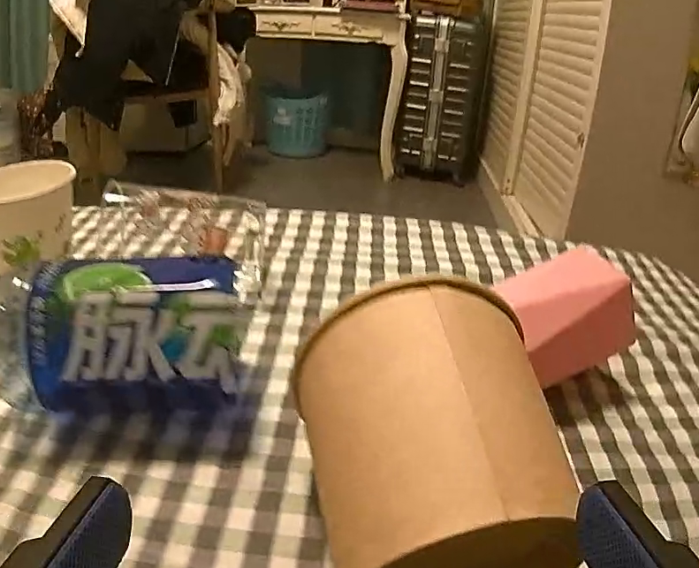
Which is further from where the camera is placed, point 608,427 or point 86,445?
point 608,427

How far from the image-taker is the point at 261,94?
7.990ft

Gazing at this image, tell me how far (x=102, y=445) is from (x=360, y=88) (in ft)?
7.93

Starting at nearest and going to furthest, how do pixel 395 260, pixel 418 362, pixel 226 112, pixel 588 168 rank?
pixel 418 362 < pixel 395 260 < pixel 588 168 < pixel 226 112

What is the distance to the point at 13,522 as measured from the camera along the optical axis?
0.17 m

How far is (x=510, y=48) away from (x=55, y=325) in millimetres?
2123

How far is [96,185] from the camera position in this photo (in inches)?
71.23

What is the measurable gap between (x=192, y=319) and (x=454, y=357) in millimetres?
105

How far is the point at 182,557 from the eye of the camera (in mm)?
165

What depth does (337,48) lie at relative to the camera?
2342mm

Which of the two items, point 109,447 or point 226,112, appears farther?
point 226,112

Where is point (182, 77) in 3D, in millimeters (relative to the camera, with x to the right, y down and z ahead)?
(-546, -688, 1647)

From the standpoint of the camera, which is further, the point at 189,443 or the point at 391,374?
the point at 189,443

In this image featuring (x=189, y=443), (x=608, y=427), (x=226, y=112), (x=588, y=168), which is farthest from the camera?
(x=226, y=112)

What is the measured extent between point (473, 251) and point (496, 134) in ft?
6.15

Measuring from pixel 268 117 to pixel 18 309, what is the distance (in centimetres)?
236.4

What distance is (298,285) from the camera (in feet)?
1.12

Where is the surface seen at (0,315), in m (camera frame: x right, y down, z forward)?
(-0.143, 0.010, 0.190)

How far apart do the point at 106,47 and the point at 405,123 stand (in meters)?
1.26

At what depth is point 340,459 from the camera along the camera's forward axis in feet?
0.47

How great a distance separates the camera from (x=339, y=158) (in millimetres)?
2492

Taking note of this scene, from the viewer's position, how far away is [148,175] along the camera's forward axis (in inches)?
81.57

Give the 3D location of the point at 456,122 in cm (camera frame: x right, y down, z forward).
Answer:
(43.8, -67.3, 215.6)
